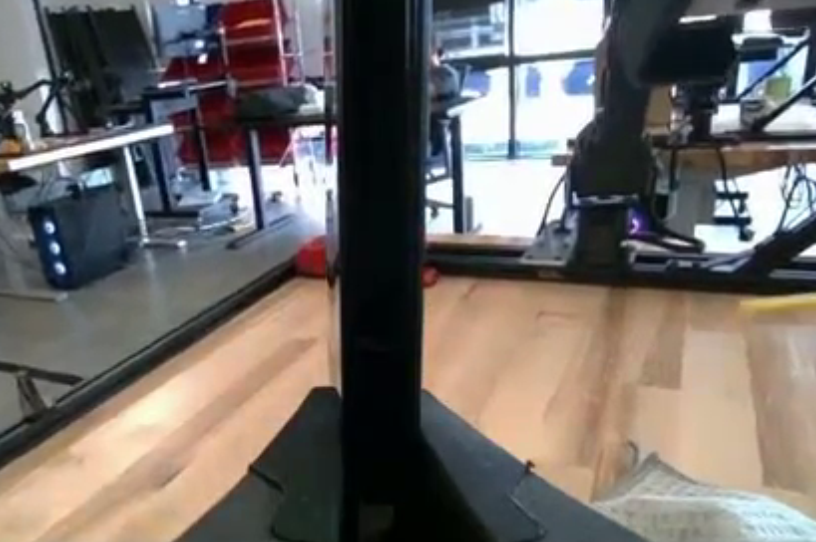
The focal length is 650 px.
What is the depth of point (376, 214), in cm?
7.8
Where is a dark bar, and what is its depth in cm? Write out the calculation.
Location: (378, 365)
Edges: (340, 306), (421, 306)
Span in pixels = 421 - 340 = 81 px
True span ≈ 1.0 cm
Depth = focal length * true span / span in pixels = 650 * 1.0 / 81 = 8.0 cm
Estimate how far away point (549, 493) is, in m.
0.069
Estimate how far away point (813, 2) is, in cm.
16.3
